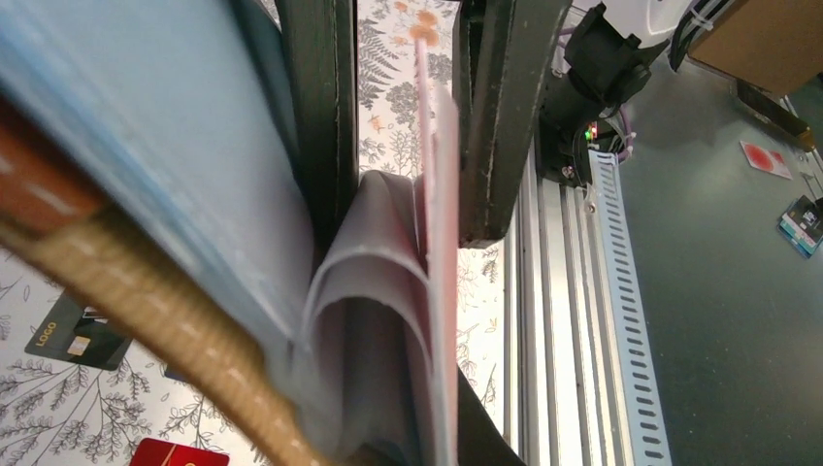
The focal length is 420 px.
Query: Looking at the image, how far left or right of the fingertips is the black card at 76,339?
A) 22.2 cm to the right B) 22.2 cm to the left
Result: B
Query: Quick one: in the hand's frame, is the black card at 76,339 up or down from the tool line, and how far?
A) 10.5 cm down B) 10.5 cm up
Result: A
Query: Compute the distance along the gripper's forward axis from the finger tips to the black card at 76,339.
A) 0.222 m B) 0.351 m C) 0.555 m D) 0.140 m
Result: D
